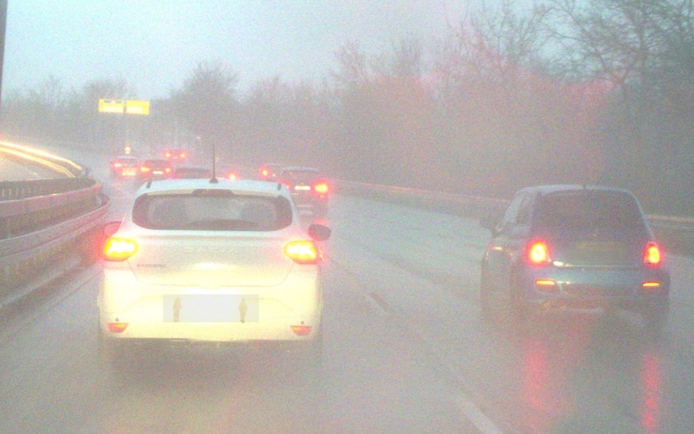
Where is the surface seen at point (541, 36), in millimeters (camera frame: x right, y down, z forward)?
(1912, -1758, 19230)

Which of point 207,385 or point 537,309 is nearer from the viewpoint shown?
point 207,385

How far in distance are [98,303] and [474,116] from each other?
6.35 meters

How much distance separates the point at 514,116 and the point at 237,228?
613cm

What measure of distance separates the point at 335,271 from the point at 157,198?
1354 mm

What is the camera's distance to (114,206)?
1357 cm

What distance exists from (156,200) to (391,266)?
5.66 feet

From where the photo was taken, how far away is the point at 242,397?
1357 cm

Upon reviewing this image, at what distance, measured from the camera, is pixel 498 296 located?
1902 cm

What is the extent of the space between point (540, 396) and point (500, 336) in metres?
0.69

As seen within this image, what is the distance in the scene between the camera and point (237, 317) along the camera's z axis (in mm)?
13598

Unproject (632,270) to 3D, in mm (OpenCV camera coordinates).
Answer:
(2792, 518, 19185)

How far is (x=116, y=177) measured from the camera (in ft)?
44.8

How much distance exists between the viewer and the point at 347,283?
13.7m

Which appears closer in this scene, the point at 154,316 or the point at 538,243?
the point at 154,316

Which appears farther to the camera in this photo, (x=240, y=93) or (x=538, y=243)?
(x=538, y=243)

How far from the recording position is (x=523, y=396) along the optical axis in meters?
19.2

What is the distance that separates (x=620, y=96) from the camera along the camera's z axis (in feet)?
62.9

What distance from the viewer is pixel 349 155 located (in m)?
13.7

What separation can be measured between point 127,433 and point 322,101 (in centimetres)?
267

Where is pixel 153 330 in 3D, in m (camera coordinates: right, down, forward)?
(-1.36, 0.79, 13.67)
